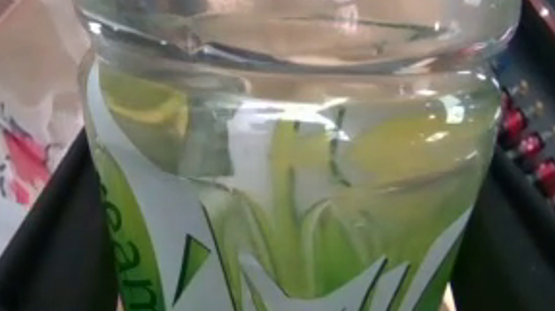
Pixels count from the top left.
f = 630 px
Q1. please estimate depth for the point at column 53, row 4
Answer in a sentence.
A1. The point at column 53, row 4 has a depth from the camera of 39.6 cm.

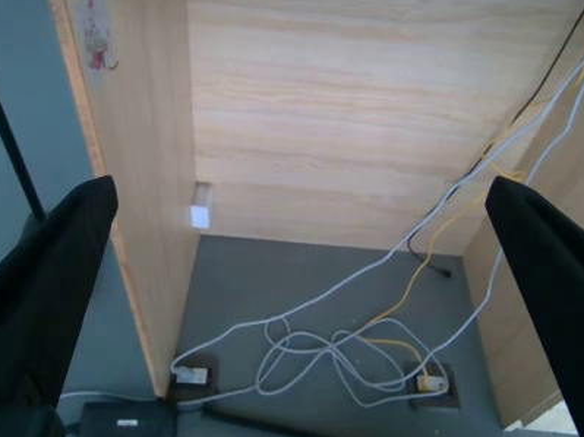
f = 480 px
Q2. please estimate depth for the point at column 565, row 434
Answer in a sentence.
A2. The point at column 565, row 434 has a depth from the camera of 110.5 cm.

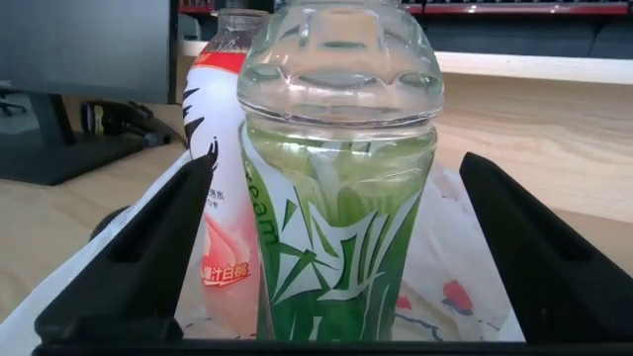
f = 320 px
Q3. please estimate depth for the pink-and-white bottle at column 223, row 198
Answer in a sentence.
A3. The pink-and-white bottle at column 223, row 198 has a depth from the camera of 17.3 cm.

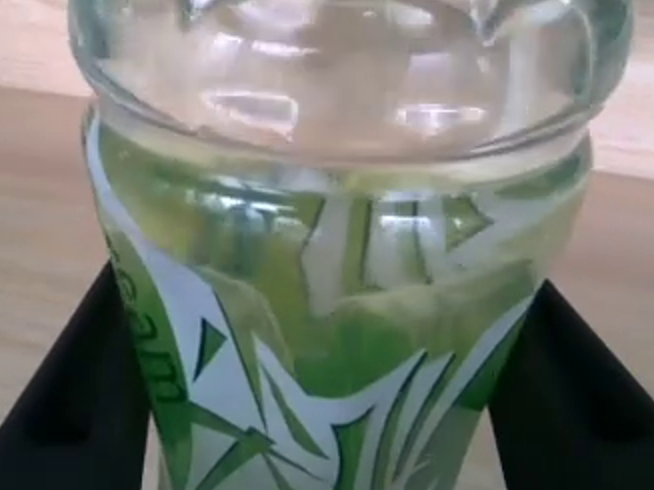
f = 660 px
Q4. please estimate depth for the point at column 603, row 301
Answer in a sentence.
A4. The point at column 603, row 301 has a depth from the camera of 33.8 cm.

